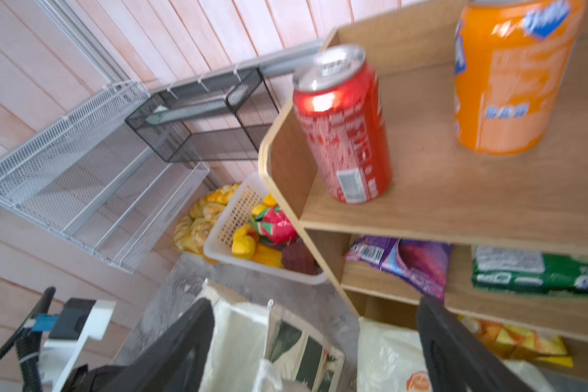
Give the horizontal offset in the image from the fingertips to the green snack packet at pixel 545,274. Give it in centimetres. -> 23.3 centimetres right
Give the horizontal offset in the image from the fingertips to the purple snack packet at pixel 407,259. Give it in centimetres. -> 11.7 centimetres right
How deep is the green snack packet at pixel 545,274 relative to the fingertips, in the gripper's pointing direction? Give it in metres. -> about 0.107 metres
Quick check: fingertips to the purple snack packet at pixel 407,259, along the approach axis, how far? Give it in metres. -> about 0.154 metres
